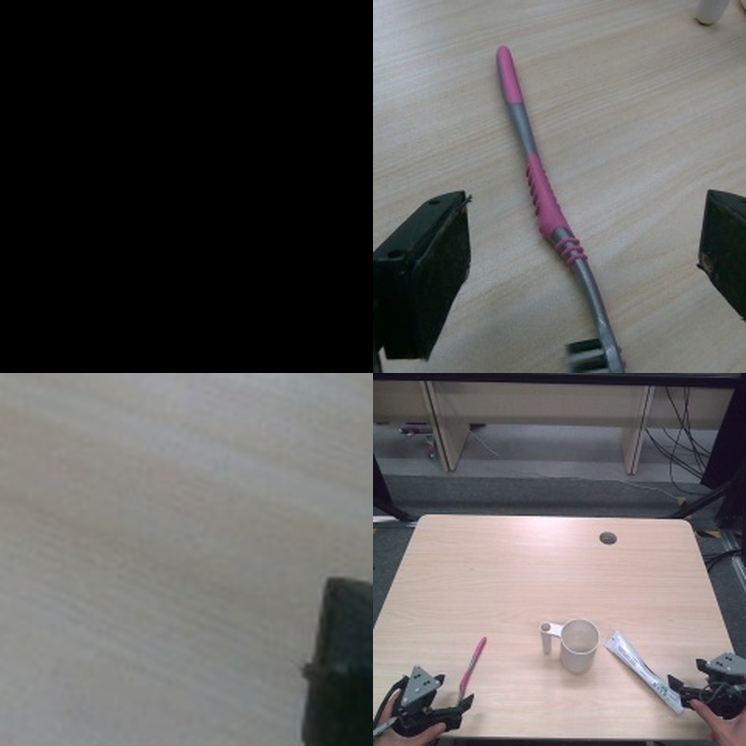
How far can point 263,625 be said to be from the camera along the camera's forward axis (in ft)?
0.541

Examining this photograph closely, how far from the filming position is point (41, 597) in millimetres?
158

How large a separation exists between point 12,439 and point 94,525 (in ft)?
0.101

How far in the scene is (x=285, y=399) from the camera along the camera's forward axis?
20.1 cm

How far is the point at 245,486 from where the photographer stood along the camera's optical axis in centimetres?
18.4

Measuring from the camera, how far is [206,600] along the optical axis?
0.543 feet

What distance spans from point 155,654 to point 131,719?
1.5 cm

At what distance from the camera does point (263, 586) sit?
6.69 inches

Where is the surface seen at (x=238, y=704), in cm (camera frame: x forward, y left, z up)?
(15.4, -0.9, -2.7)

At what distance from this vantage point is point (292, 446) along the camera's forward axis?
193mm

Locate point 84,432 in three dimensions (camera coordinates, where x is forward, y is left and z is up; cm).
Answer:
(18.5, 2.4, 3.0)

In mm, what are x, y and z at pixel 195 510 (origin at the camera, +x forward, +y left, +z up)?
(178, -1, 11)

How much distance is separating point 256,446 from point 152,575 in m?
0.044

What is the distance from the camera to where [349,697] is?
9.4 cm

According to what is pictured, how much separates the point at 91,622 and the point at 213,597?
0.084ft

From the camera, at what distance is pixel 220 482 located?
0.602 ft
